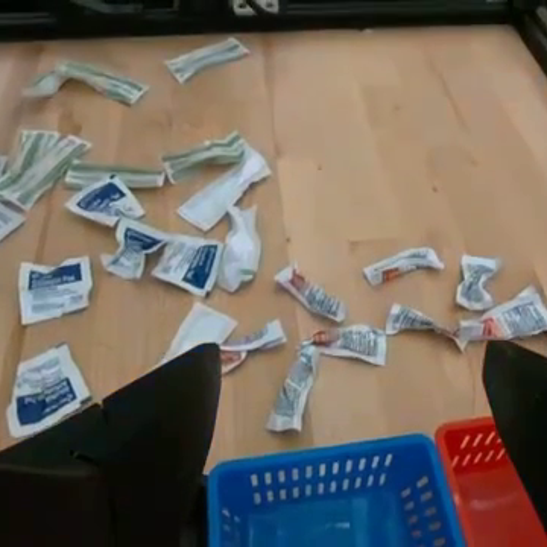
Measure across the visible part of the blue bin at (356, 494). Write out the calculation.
True span ≈ 11.3 cm
Edge pixels: (208, 490), (448, 490)
Apparent span = 448 - 208 = 240 px
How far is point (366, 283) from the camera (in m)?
0.366
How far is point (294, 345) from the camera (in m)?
0.334
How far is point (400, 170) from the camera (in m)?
0.435
